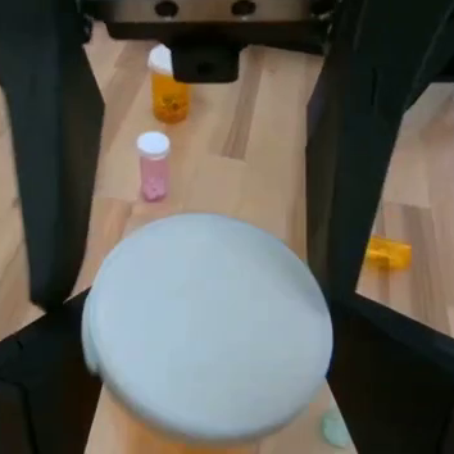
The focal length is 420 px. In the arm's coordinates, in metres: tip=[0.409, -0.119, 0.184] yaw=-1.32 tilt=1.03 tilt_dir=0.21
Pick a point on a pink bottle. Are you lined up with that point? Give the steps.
Pink bottle: pixel (153, 141)
Going straight down, the gripper lands at: (208, 299)
Offset right in the image ≈ -0.017 m
Offset up in the image ≈ 0.207 m
Image right, in the arm's axes = (cos(yaw), sin(yaw)) = (cos(-1.32), sin(-1.32)) = (0.248, -0.969)
Image up, in the arm's axes = (-sin(yaw), cos(yaw)) = (0.969, 0.248)
Move = offset right · image right + offset up · image up = -0.017 · (0.248, -0.969) + 0.207 · (0.969, 0.248) = (0.196, 0.068) m
New position = tip + move = (0.409, -0.119) + (0.196, 0.068) = (0.605, -0.051) m
Length of the move = √(0.196² + 0.068²) = 0.207 m
Lined up (within 0.02 m)? 0.207 ≥ 0.02, so no
